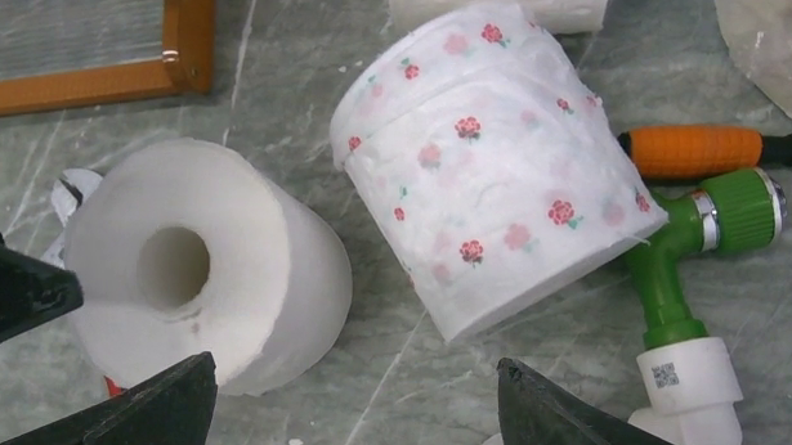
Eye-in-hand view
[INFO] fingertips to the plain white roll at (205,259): 0.13 metres
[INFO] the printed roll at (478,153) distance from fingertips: 0.11 metres
